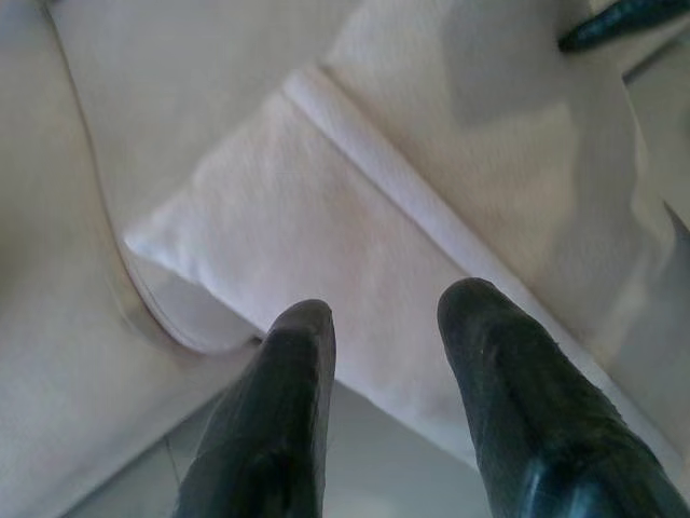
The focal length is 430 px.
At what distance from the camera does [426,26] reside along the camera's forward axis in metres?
0.18

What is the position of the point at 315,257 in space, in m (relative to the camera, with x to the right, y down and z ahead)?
(-0.015, -0.004, 0.220)

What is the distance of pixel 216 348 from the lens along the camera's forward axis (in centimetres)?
36.1

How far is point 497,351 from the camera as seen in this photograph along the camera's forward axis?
7.2cm

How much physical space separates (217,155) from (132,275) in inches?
7.47

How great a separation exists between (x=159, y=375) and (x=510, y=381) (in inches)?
13.80

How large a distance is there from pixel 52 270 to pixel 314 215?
0.977 ft

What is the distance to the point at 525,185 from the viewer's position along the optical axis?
0.698 ft

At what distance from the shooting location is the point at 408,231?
0.713 feet

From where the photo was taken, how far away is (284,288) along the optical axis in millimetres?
227

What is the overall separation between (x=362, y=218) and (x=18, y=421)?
0.35m

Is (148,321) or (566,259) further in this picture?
(148,321)

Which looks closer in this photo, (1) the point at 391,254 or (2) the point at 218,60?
(1) the point at 391,254

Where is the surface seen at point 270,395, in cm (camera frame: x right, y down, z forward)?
(-1.1, 1.9, 6.2)

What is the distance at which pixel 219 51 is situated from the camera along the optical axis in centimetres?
37.2

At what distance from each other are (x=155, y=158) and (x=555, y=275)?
328mm

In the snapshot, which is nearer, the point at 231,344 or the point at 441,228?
the point at 441,228

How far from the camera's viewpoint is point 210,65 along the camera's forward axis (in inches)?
14.64

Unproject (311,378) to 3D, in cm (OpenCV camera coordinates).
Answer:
(-0.5, 1.7, 6.8)

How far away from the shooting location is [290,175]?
0.670 feet

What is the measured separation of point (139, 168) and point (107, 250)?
7.8 cm
